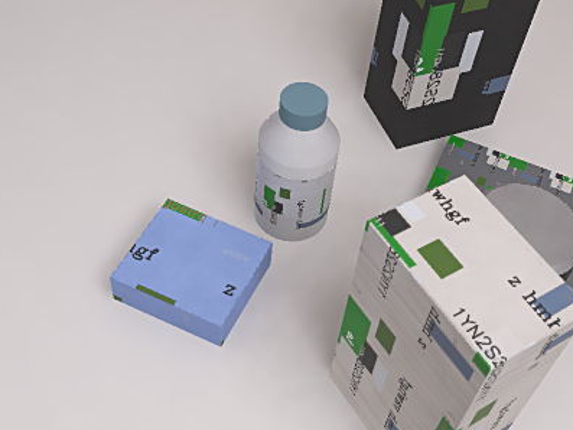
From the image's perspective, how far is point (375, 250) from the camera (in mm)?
410

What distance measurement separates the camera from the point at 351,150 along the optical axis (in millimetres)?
655

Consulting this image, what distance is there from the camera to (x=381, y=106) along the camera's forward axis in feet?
2.176

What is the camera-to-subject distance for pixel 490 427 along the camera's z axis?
0.453 meters

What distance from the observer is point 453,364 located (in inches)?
15.20

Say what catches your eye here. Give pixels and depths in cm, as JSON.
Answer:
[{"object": "bottle", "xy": [296, 165], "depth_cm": 53.5}, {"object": "box", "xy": [455, 16], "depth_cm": 56.8}]

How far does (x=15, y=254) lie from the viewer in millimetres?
574

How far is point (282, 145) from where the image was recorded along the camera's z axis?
0.534m

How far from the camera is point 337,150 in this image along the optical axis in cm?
54.7
